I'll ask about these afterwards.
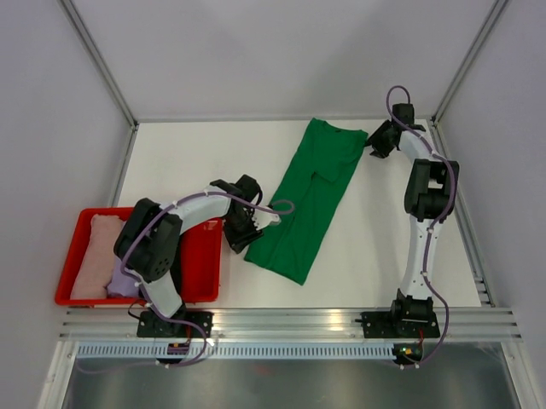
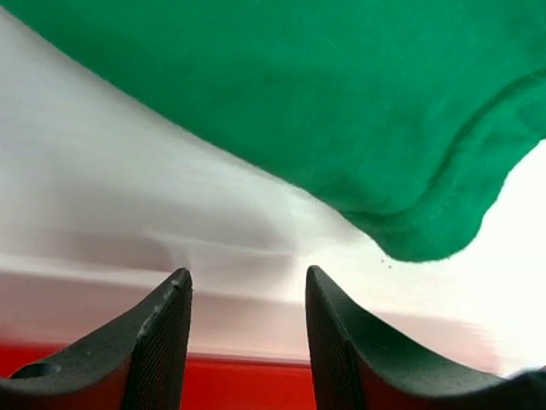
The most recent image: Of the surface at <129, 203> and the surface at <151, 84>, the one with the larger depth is the surface at <129, 203>.
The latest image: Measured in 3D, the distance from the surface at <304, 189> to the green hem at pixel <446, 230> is 4.3 centimetres.
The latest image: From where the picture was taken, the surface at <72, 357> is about 8.0 centimetres away.
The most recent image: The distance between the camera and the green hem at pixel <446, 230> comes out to 14.2 centimetres.
